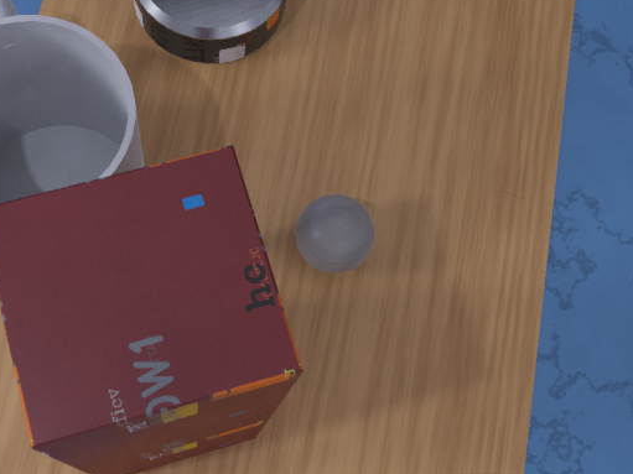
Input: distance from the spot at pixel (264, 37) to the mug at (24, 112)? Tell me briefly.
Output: Just about 13.5cm.
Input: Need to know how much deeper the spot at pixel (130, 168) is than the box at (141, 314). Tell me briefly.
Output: Around 13.9cm, I think.
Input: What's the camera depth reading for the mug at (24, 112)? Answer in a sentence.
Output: The depth is 44.8cm.
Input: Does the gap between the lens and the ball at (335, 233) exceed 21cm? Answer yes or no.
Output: Yes
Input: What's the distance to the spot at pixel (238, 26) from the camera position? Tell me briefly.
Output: Estimated at 47.0cm.
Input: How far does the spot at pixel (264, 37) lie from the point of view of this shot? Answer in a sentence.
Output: It's 49.5cm away.
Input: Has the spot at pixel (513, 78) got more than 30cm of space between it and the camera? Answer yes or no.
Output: Yes
